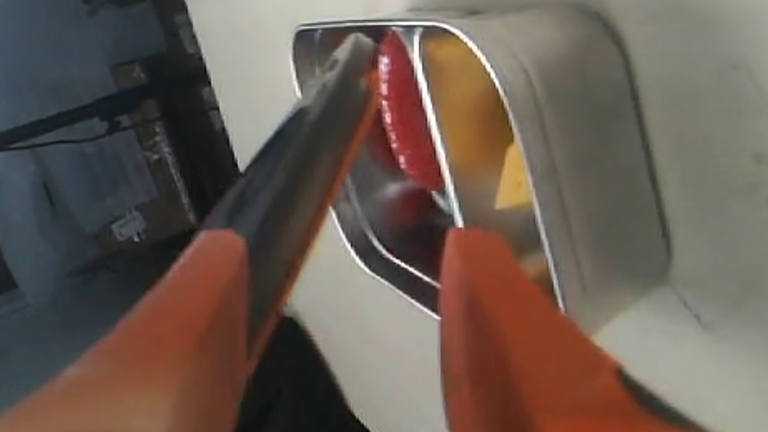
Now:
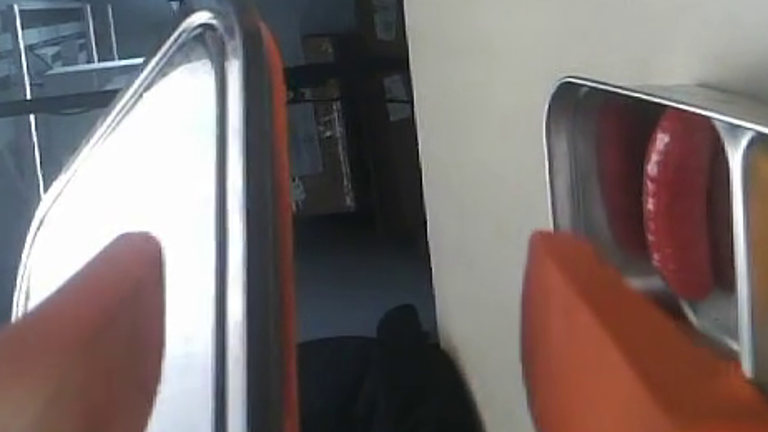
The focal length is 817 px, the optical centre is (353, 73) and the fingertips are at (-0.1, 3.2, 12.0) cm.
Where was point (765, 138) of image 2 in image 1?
[428, 31]
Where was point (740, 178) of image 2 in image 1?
[421, 68]
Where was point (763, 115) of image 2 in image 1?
[430, 15]
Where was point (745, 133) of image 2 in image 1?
[416, 31]
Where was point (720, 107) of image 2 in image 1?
[405, 17]
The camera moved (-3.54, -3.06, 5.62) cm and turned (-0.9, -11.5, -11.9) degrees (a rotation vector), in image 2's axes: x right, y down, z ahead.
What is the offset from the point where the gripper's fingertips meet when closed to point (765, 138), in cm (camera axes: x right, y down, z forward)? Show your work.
Match in image 1: (428, 31)
Lens distortion: small
With the camera's turn undone = (428, 31) rotated by (0.9, 11.5, 11.9) degrees = (607, 51)
Parallax in x = 607 - 765 = -158 px
Pixels from centre = 607 - 353 = 254 px
Depth = (focal length * move right - pixels from centre * move ahead) / parallax = (817 * (-3.54) - 254 * 5.62) / (-158) = (-2892.18 - 1427.48) / (-158) = -4319.66 / (-158) = 27.3 cm
Right of the camera: about 13.6 cm
Down from the camera: about 2.1 cm
From the fingertips = (right, down, depth) - fingertips = (13.6, 2.1, 27.3) - (-0.1, 3.2, 12.0) = (13.7, -1.1, 15.3) cm
If I closed now, would that point be between the fingertips? no
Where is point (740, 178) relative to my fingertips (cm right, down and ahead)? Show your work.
Match in image 1: (421, 68)
Lens distortion: small
With the camera's turn undone = (421, 68) rotated by (0.9, 11.5, 11.9) degrees = (591, 87)
Parallax in x = 591 - 740 = -149 px
Pixels from centre = 591 - 353 = 238 px
Depth = (focal length * move right - pixels from centre * move ahead) / parallax = (817 * (-3.54) - 238 * 5.62) / (-149) = (-2892.18 - 1337.56) / (-149) = -4229.74 / (-149) = 28.4 cm
Right of the camera: about 13.3 cm
Down from the camera: about 3.6 cm
From the fingertips = (right, down, depth) - fingertips = (13.3, 3.6, 28.4) - (-0.1, 3.2, 12.0) = (13.4, 0.4, 16.4) cm
If I closed now, would that point be between the fingertips? no
